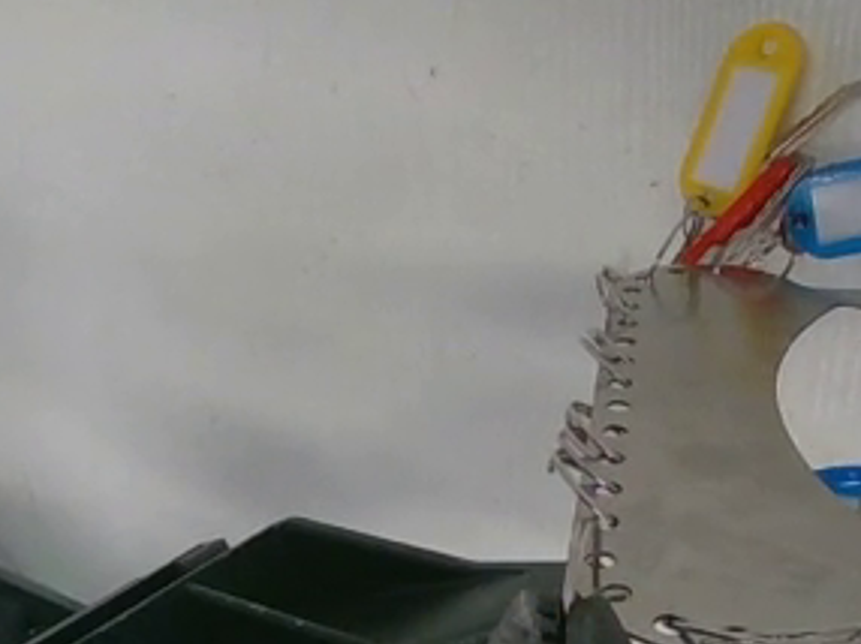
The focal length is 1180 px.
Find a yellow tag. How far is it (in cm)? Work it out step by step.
Pixel: (748, 100)
Endpoints: (707, 208), (778, 22)
Size in pixels = √((778 - 707)² + (208 - 22)²) = 199 px
True size ≈ 4.8 cm
Distance from the camera = focal length · true size / size in pixels = 1180 · 4.8 / 199 = 28.5 cm
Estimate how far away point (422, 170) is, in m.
0.36
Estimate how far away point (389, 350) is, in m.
0.39
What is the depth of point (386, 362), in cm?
39.4
